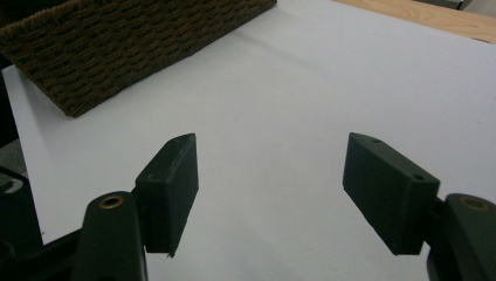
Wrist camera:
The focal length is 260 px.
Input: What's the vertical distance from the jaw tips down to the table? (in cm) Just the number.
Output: 11.6
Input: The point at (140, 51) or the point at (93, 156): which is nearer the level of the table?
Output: point at (93, 156)
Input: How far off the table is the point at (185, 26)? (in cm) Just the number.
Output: 4.2
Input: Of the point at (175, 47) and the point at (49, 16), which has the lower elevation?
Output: point at (175, 47)
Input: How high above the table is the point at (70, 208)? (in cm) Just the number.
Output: 0.0
